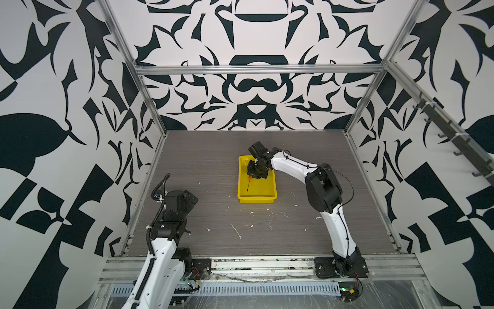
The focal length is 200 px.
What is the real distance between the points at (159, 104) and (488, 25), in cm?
132.1
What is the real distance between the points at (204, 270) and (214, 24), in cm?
98.7
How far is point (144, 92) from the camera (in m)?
1.030
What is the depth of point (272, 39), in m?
0.865
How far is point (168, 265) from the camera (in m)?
0.614
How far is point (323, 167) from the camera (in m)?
0.602
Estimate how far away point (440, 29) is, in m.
0.683
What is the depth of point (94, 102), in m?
0.720
